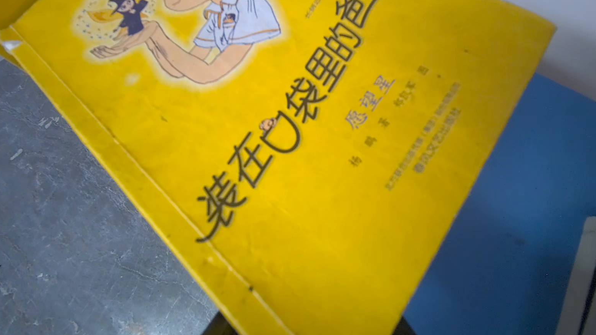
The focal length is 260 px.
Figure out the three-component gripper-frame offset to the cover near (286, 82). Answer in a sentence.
For the jaws to reach the cover near (286, 82), they need to travel 0.8 cm left, 6.8 cm up and 3.3 cm forward.
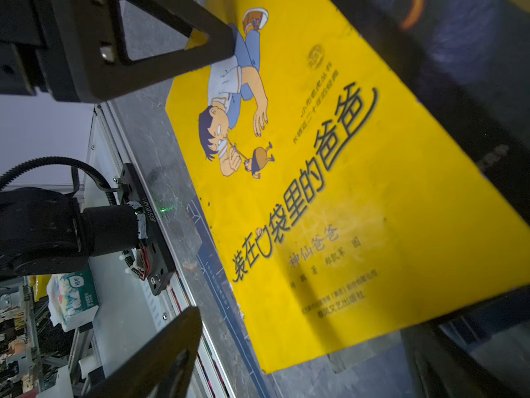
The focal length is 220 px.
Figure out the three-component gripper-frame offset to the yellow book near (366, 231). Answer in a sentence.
For the jaws to reach the yellow book near (366, 231), they need to travel 2.7 cm right, 3.5 cm up and 1.2 cm forward.
